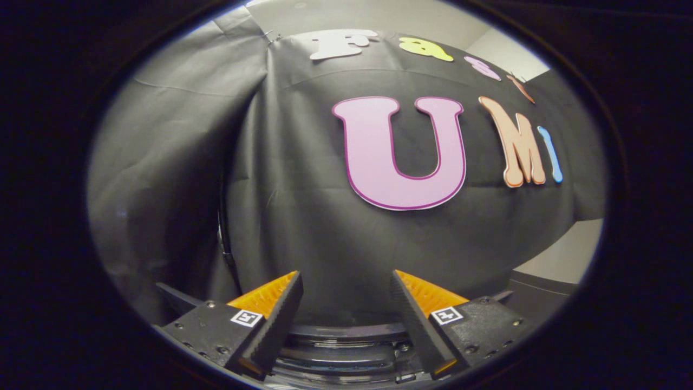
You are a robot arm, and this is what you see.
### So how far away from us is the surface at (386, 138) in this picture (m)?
0.343 m

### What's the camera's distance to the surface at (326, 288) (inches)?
13.3 in

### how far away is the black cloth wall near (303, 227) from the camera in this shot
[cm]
35.2 cm

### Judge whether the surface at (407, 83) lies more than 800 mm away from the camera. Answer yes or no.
no

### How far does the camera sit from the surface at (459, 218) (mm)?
323 mm

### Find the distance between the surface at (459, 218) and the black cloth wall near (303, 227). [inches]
12.9 in

